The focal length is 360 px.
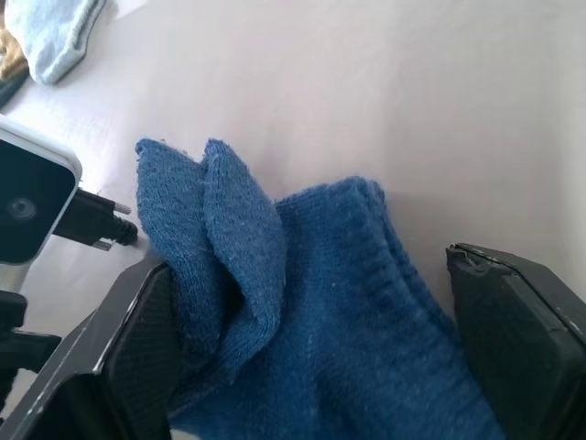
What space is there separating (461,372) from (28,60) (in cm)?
39.9

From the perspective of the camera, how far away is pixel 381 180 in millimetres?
118

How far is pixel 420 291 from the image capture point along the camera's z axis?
0.305ft

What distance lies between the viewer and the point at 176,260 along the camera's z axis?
79 millimetres

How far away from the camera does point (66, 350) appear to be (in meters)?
0.06

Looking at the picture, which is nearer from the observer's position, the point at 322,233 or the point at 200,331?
the point at 200,331

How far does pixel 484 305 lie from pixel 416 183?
0.151 ft

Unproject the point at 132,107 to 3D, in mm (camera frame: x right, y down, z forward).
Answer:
(-99, -71, 225)

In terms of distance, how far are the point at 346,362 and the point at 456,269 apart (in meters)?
0.04

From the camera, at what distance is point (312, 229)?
106 millimetres

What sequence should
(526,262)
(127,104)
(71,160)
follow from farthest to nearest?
(127,104)
(71,160)
(526,262)

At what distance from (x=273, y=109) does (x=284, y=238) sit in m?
0.08

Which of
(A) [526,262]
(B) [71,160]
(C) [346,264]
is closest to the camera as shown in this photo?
(A) [526,262]

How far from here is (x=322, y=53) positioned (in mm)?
155

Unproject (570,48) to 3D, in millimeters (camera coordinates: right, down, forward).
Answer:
(82, -50, 104)

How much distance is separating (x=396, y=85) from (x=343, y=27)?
44 mm

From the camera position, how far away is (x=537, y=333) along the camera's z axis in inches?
2.45

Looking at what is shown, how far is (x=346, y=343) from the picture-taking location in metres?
0.09

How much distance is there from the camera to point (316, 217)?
10.8 centimetres

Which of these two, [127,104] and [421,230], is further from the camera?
[127,104]

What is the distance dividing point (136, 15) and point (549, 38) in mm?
274

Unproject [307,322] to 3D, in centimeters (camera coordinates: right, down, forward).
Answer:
(0.5, 2.7, 9.5)
